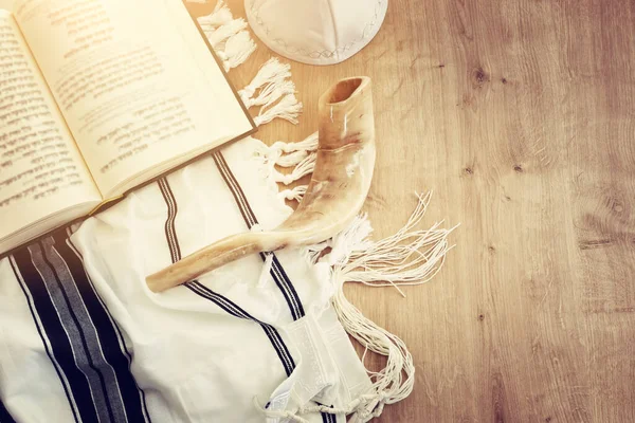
A gripper closing on the ram's horn needs an opening of about 5.1 centimeters.
In the real world, the longest dimension of the ram's horn is about 26.8 centimeters.
The range from the camera to the ram's horn is 74.3 centimeters.
